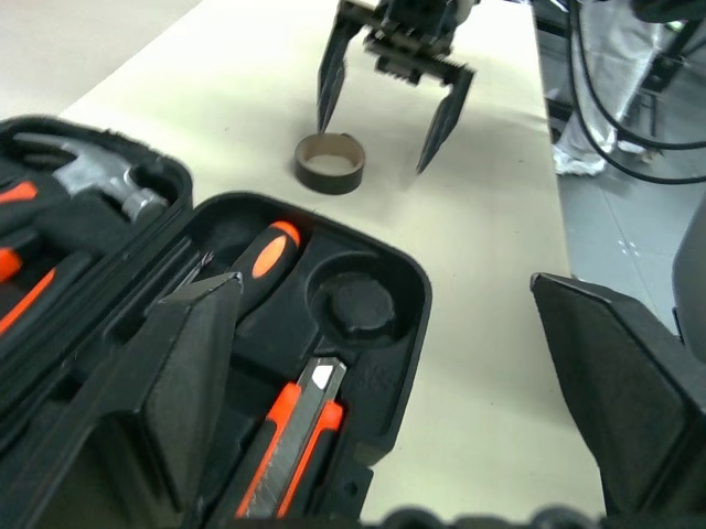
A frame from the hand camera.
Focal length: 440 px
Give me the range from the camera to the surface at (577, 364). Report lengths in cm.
Depth: 8.3 cm.

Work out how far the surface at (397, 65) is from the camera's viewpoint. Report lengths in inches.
11.5 in or so.

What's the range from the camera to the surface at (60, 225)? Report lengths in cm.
That's 22.0 cm.

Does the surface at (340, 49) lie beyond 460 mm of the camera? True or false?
false

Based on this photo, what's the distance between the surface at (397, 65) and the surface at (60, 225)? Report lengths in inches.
They're about 8.8 in apart.

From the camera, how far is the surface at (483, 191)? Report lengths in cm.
Roughly 32.6 cm from the viewpoint.

